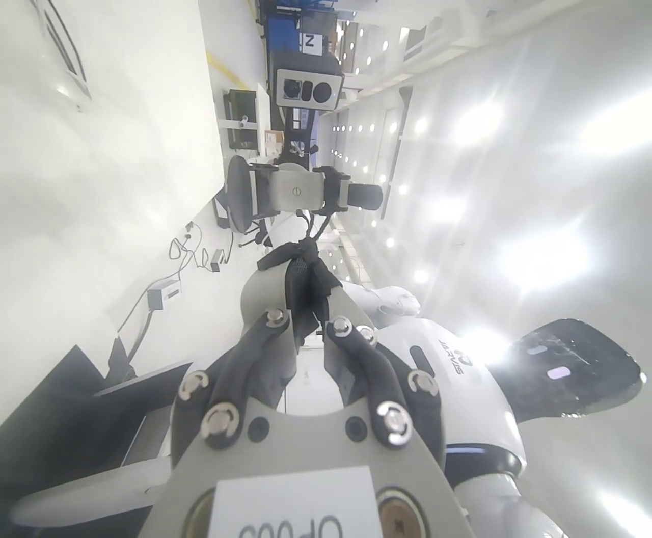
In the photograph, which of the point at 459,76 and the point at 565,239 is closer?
the point at 565,239

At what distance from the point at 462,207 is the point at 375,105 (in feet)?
11.978

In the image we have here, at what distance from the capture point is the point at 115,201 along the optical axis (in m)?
0.301

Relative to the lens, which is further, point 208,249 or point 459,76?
point 459,76

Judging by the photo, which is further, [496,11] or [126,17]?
[496,11]

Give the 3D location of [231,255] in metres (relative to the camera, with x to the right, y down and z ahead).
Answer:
(-1.085, -0.156, 2.977)

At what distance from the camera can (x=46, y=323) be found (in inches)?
8.51

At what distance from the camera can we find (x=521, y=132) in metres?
3.266

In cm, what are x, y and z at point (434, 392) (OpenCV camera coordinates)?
(3.8, 3.9, 7.1)

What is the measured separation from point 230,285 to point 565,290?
14.274ft

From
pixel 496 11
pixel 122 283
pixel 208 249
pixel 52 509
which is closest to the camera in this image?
pixel 122 283

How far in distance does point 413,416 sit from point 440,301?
531.3 centimetres

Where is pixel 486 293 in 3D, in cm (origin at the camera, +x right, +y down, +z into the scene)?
(291.9, 44.4, 384.3)

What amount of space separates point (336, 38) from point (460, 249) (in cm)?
545.4

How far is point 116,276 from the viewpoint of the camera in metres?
0.304

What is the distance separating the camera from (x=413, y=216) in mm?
5159

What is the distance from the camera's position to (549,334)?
49.8 centimetres

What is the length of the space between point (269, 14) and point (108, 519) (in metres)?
6.576

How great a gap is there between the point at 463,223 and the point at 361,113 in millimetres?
4082

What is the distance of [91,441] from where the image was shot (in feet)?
1.734

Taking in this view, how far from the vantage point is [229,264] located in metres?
2.950

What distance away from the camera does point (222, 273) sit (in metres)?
2.683

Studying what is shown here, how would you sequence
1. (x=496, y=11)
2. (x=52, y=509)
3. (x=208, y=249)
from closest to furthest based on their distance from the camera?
(x=52, y=509)
(x=208, y=249)
(x=496, y=11)
